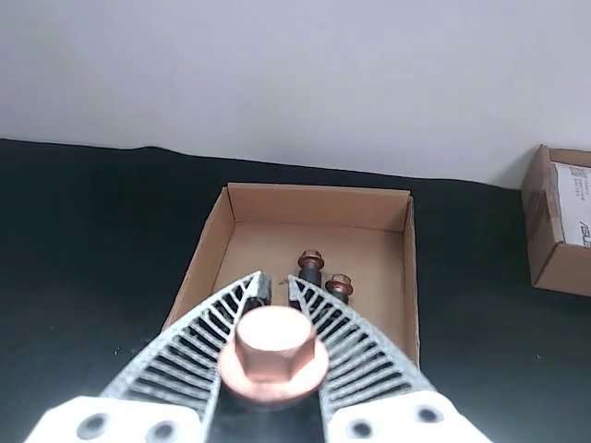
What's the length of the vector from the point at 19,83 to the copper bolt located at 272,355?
Approximately 0.505m
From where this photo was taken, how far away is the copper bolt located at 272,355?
Approximately 0.082m
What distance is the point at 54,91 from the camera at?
Approximately 0.453m
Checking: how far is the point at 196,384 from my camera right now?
Approximately 0.087m
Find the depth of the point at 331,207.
Approximately 0.356m
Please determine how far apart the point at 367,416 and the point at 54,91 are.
Approximately 0.494m
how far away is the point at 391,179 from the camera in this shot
Approximately 0.414m
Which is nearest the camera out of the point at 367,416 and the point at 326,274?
The point at 367,416
